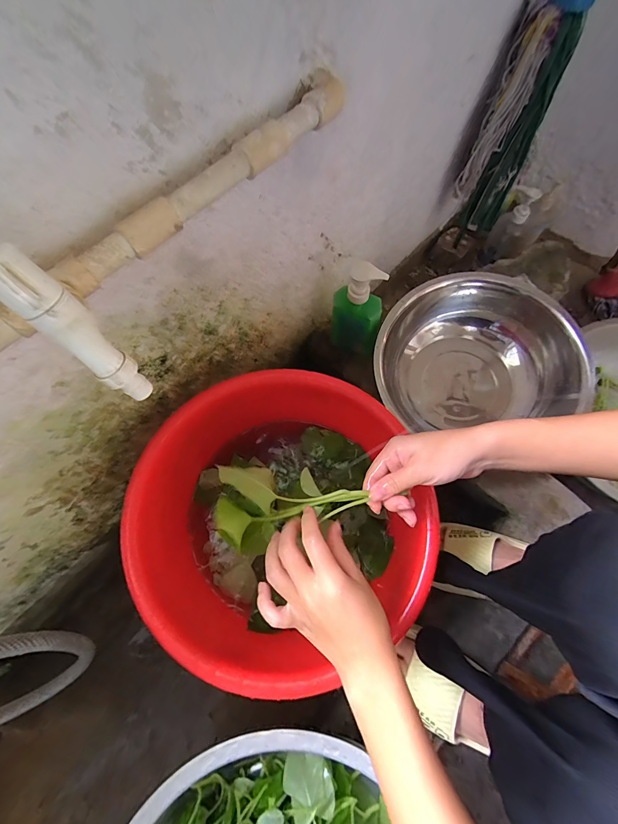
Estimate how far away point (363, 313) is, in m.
0.557
